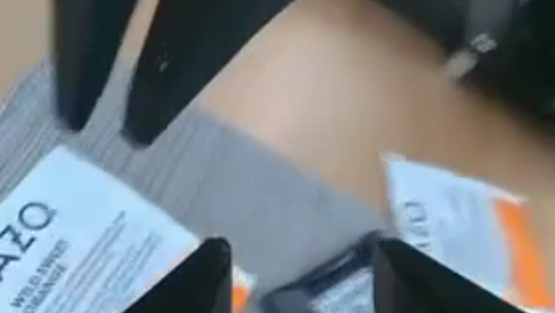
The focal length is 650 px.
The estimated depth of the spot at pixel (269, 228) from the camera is 9 inches.
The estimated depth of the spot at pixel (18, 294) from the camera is 7 inches.
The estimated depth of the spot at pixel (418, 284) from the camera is 3 inches.
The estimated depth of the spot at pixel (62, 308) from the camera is 7 inches.
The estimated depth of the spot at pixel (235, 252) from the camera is 9 inches.
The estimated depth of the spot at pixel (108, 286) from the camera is 8 inches.
